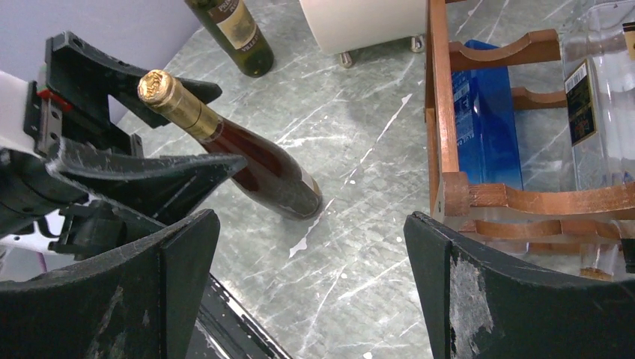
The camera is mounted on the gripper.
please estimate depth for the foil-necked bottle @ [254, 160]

33 centimeters.

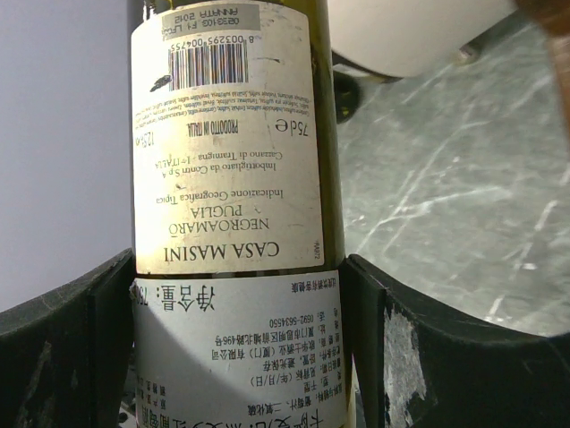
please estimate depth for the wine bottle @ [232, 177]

10 centimeters.

